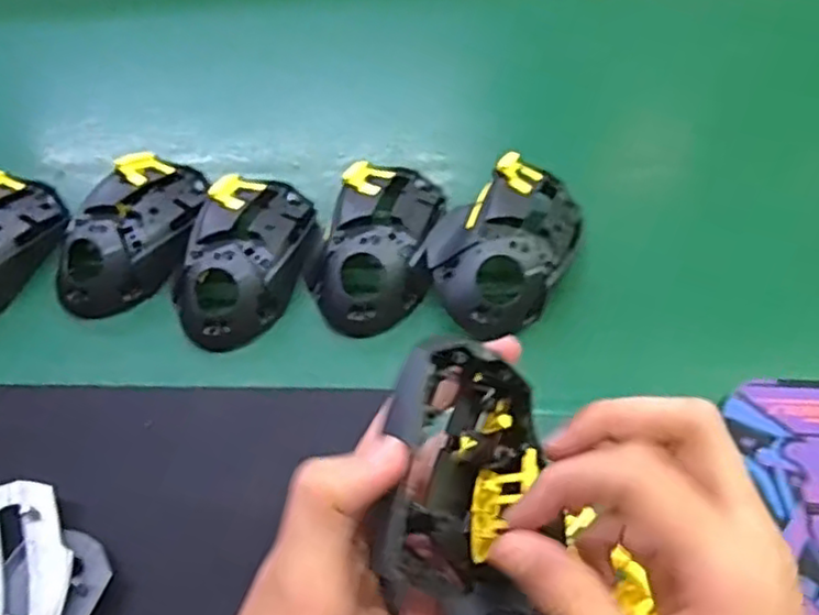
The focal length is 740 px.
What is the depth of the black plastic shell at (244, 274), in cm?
43.6
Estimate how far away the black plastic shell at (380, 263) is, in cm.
43.0
